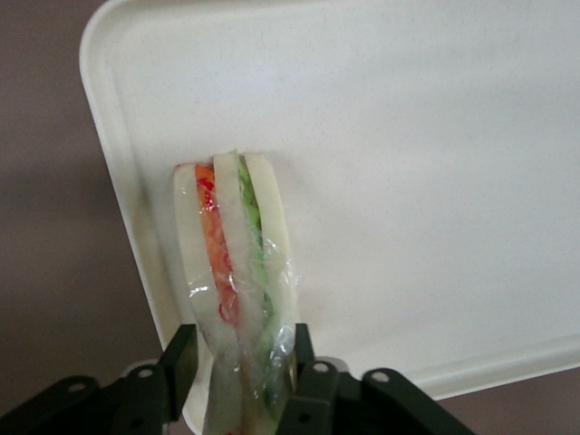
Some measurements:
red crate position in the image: no red crate visible
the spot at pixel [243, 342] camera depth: 13.9cm
